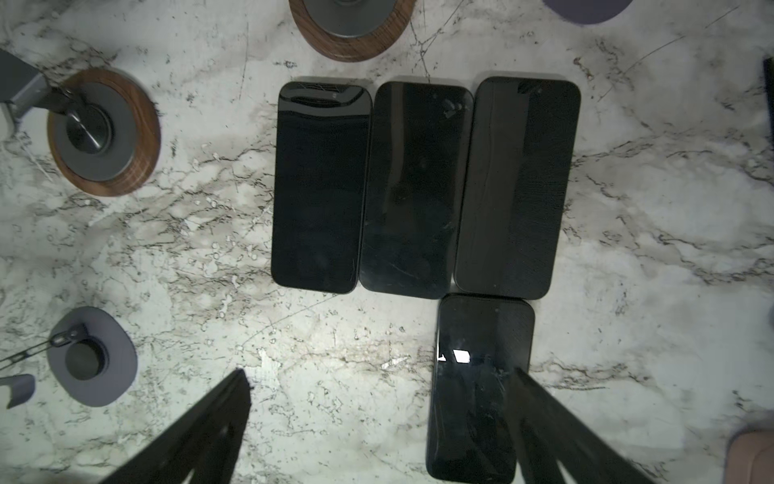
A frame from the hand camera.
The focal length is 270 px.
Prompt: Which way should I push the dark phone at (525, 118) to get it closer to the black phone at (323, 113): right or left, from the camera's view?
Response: left

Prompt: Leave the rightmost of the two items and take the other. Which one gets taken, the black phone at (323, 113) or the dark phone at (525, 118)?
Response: the black phone

